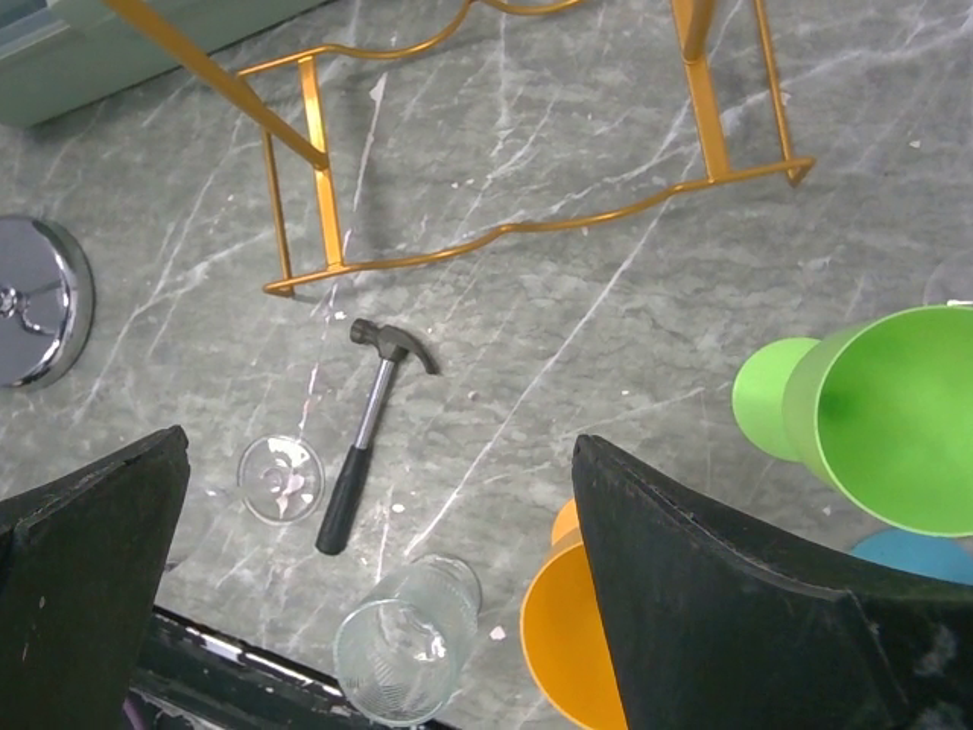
Which sideways nudge to the black-handled hammer at (396, 342) is the risky one with the green cup at (893, 403) nearby, left or right from the camera's view?
A: right
B: left
A: right

Someone behind the camera is looking at the black-handled hammer at (396, 342). Which way should they turn their head to see the green cup at (893, 403), left or right?
A: left
B: right
B: right

